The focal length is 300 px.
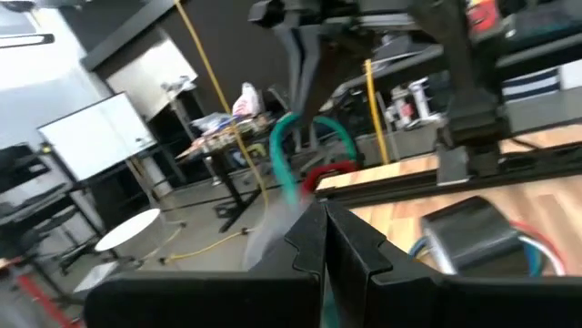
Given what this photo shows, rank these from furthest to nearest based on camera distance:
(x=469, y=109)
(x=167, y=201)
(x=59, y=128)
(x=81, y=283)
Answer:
(x=167, y=201) → (x=59, y=128) → (x=81, y=283) → (x=469, y=109)

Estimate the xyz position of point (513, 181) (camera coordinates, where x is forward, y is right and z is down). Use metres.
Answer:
(0.503, 0.379, 0.026)

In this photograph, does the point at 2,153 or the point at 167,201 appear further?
the point at 167,201

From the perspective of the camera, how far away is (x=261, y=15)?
10.44 inches

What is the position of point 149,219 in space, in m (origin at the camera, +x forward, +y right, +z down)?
(1.864, -0.918, 0.332)

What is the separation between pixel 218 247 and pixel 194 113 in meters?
2.138

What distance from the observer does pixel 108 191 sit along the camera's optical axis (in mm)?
4004

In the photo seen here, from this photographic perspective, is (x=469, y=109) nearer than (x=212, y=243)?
Yes

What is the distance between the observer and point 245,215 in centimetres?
292.9

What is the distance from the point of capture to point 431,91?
10.043 ft

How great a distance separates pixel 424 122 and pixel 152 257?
10.144 feet

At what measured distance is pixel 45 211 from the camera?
8.188 ft

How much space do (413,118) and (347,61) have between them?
3.149m

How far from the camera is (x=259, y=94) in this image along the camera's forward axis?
3.533m

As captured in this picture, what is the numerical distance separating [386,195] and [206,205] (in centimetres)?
335.7

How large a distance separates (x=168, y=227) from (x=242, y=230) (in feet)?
4.568

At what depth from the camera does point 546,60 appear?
0.712 meters

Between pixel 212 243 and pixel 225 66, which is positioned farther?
pixel 225 66

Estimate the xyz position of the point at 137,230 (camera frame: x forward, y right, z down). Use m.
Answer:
(1.770, -0.944, 0.381)

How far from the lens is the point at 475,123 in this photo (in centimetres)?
48.1

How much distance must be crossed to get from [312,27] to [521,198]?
0.462 meters

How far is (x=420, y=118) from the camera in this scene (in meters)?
3.049

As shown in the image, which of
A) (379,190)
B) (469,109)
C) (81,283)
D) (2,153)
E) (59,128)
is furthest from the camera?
(59,128)
